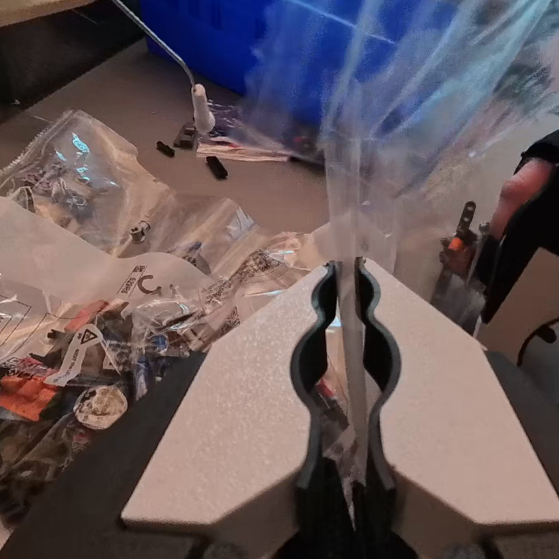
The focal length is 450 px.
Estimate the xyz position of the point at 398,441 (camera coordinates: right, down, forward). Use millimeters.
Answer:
(20, 27, 71)

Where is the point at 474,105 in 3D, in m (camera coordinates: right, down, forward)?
(0.077, -0.067, 0.171)

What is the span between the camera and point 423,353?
0.294 ft

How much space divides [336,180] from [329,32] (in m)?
0.308

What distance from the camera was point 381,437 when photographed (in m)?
0.072

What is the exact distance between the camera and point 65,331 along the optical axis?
0.245m

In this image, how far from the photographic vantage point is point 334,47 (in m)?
0.395

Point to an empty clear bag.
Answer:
(427, 18)

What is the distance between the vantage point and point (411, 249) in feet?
1.001

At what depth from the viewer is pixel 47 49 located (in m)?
0.415

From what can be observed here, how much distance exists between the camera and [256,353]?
0.095 m

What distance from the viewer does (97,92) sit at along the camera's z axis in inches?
17.28
